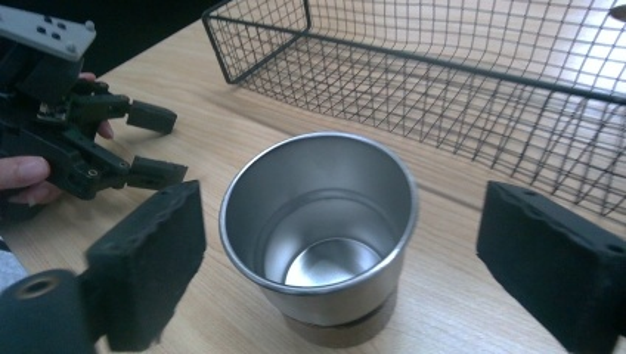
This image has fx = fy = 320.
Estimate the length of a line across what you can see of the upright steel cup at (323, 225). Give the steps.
True span ~ 7.5 cm
Edges: (260, 289), (394, 155)
Apparent span = sqrt((394 - 260)**2 + (289 - 155)**2) = 190 px
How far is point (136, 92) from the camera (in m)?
0.396
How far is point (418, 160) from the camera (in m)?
0.241
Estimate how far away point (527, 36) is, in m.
0.330
